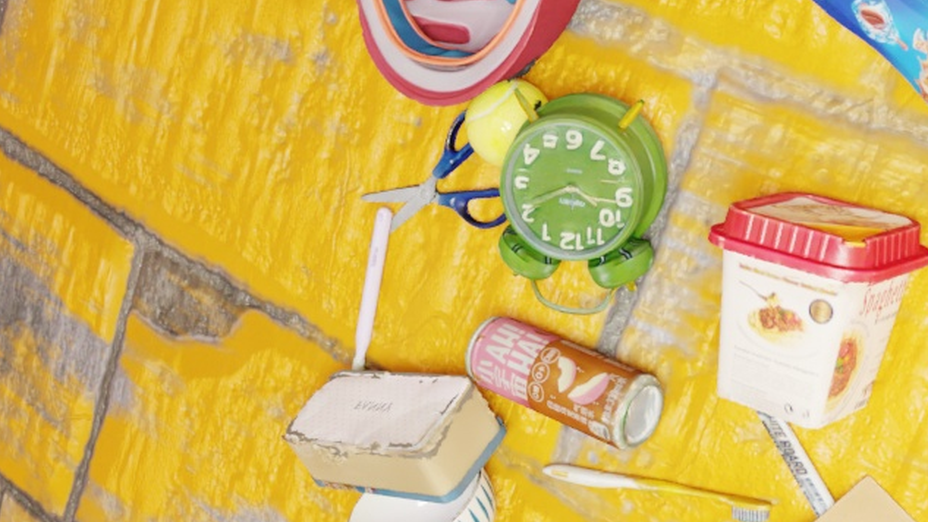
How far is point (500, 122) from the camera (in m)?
0.968
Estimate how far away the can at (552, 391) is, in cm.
97.8
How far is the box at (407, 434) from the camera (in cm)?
103.9
